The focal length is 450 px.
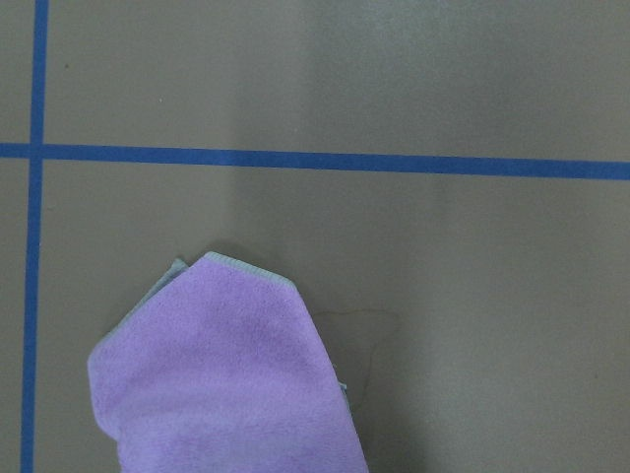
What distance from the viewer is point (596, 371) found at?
26.2 cm

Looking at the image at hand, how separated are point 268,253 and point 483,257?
13.1 centimetres

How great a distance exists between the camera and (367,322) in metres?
0.281

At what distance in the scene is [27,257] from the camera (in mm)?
314

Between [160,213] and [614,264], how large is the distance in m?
0.277

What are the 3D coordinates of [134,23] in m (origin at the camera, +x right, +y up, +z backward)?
(-0.119, 0.139, -0.298)

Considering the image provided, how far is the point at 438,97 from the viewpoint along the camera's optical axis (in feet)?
0.887

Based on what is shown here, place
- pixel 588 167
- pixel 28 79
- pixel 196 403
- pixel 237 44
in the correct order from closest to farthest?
pixel 196 403 → pixel 588 167 → pixel 237 44 → pixel 28 79

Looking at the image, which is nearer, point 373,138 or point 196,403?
point 196,403

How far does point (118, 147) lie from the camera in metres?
0.302

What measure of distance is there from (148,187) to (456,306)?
0.210 metres

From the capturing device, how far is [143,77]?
11.73 inches

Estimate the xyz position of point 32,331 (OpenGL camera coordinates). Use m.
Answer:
(-0.197, -0.067, -0.315)

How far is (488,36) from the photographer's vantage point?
0.266 metres

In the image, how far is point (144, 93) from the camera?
29.8 centimetres

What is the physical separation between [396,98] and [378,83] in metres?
0.014

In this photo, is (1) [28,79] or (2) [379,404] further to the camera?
(1) [28,79]

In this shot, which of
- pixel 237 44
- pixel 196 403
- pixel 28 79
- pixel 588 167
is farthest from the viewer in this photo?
pixel 28 79

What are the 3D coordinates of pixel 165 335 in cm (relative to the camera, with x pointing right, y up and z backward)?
(-9.0, -6.0, -27.3)

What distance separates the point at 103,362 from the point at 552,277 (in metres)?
0.267

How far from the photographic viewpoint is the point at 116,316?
1.002ft

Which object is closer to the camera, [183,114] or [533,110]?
[533,110]

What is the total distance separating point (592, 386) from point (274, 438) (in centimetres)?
18.4
